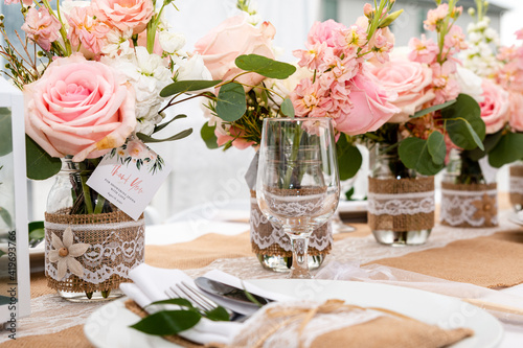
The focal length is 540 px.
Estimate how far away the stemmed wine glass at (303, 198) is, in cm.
67.5
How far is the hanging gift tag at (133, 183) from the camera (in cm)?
71.3
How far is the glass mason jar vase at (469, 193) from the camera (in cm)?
129.9
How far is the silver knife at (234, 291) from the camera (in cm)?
54.5
